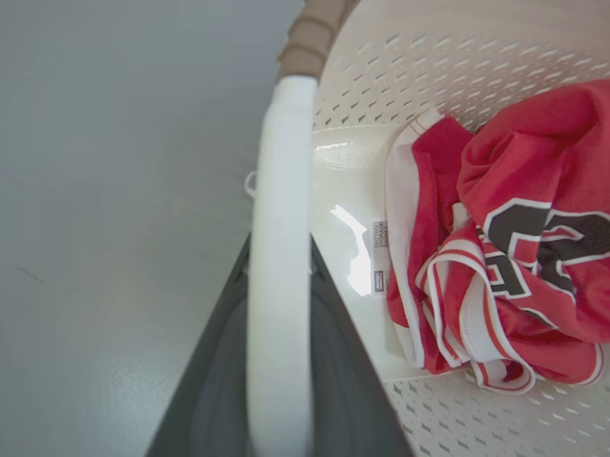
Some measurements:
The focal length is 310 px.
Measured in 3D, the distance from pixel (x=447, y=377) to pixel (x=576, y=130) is 17.5 cm.
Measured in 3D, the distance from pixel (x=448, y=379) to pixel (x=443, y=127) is 17.6 cm.
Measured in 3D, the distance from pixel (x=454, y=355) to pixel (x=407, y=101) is 16.1 cm.
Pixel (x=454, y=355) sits 20.5 cm from the camera.
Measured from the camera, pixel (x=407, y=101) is 19.6 cm away.
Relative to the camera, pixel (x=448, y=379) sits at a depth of 23.4 cm.
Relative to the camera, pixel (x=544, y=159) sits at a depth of 16.5 cm.
